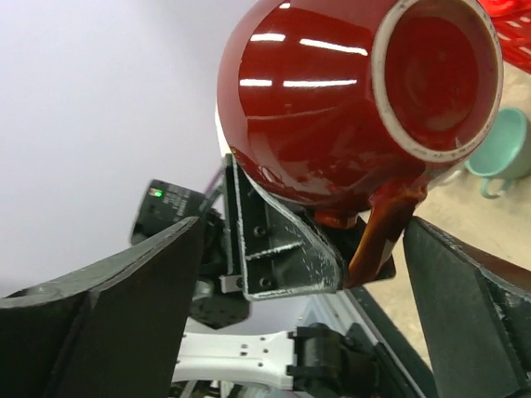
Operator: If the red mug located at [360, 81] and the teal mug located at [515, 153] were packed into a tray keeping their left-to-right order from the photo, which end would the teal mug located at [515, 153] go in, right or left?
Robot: Right.
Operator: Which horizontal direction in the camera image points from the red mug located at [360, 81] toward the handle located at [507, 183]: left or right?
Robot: Right.
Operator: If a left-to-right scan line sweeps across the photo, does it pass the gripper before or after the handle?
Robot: Before.
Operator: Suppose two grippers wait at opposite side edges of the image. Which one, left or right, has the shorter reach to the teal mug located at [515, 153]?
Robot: Right.
